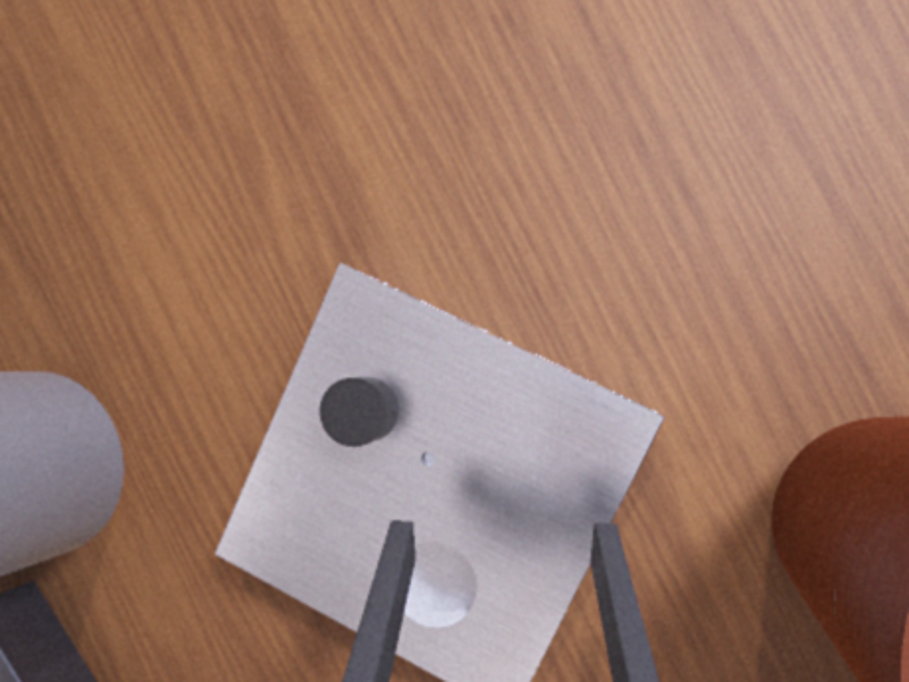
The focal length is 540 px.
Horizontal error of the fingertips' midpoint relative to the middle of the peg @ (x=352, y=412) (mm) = 63
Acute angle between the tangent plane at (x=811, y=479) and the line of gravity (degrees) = 6
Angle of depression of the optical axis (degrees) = 76
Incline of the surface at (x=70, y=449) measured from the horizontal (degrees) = 90
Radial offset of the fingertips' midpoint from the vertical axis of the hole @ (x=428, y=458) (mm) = 35
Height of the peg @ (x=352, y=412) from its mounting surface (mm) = 13
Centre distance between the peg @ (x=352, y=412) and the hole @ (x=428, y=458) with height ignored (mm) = 28
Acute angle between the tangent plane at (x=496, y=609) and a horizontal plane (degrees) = 0
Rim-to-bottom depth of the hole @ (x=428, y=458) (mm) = 4
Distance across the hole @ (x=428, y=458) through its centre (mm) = 5
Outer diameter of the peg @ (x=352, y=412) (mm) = 23
